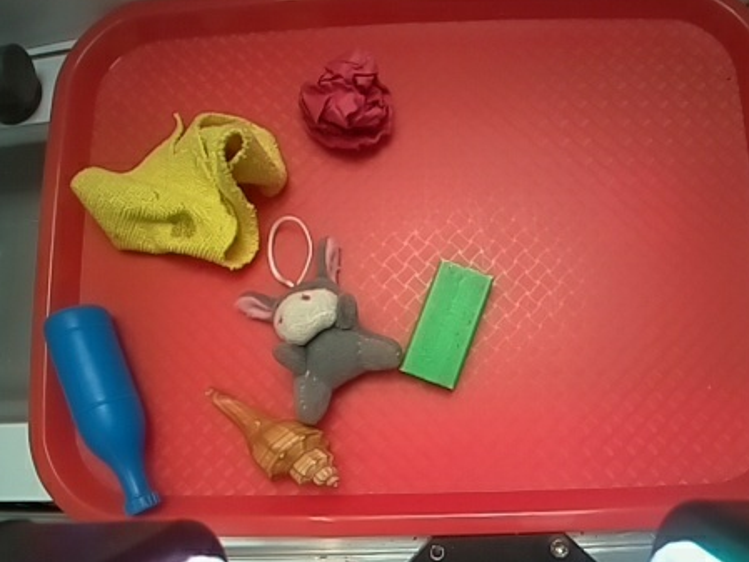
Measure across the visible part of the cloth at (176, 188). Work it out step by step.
Real span ≈ 7.0 cm
Opposite edges: (165, 254), (188, 126)
Span in the image = sqrt((188 - 165)^2 + (254 - 126)^2) = 130 px
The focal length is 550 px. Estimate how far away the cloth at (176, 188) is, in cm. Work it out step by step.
Distance = focal length * real span / span in the image = 550 * 7.0 / 130 = 29.6 cm
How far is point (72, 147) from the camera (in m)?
0.302
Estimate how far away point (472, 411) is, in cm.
28.6
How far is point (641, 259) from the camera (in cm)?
29.1
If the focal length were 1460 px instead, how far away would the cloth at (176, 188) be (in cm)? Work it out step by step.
Distance = focal length * real span / span in the image = 1460 * 7.0 / 130 = 78.6 cm
